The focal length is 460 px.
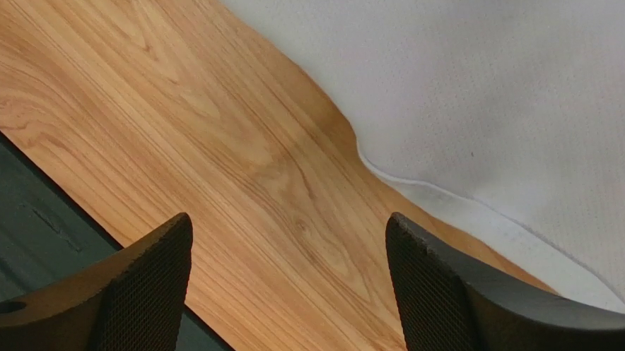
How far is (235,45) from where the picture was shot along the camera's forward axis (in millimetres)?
155

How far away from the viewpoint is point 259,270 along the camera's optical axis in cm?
19.4

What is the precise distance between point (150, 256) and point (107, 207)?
0.346 feet

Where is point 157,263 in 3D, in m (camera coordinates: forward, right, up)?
(0.109, -0.038, -0.021)

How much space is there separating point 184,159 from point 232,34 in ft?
0.177

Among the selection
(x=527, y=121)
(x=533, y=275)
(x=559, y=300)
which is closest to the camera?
(x=559, y=300)

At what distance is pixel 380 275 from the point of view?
0.600 ft

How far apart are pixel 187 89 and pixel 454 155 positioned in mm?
98

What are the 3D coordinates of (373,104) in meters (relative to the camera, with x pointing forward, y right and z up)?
(0.151, 0.020, 0.023)

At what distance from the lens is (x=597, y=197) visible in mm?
154

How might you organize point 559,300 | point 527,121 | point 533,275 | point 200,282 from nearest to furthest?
point 559,300
point 527,121
point 533,275
point 200,282

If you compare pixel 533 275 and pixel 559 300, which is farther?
pixel 533 275

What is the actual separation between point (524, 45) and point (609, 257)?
0.082m

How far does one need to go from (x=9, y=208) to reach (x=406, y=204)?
0.585ft

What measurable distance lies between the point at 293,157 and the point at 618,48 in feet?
0.351

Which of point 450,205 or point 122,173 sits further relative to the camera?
point 122,173

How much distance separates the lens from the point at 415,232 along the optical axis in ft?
0.409

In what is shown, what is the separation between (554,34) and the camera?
136mm

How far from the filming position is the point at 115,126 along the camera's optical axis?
17.8 centimetres

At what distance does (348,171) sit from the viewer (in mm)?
167

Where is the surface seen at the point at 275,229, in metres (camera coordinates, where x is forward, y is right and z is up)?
(0.183, -0.015, -0.022)

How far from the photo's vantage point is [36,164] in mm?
193

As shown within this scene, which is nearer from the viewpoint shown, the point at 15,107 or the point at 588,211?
the point at 588,211
